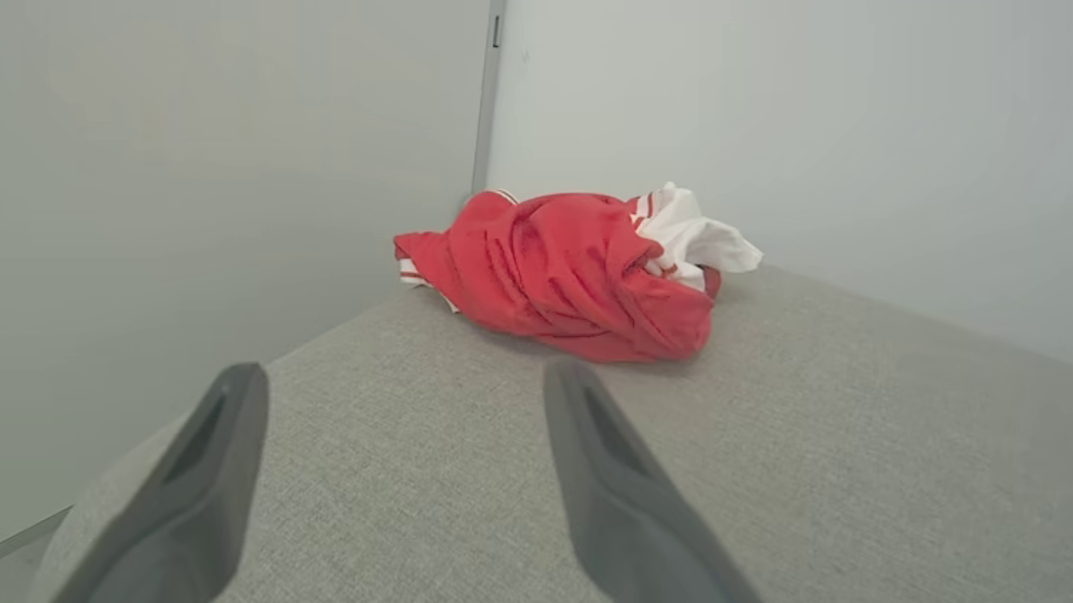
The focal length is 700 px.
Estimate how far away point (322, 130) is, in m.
0.691
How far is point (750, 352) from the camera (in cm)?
39.1
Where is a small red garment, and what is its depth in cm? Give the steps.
Pixel: (533, 265)
Edge pixels: (540, 340), (571, 195)
Apparent size = √((571 − 540)² + (340 − 195)²) = 148 px
True size ≈ 8.3 cm
Depth = focal length × true size / apparent size = 700 × 8.3 / 148 = 39.3 cm
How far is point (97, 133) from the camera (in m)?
0.506
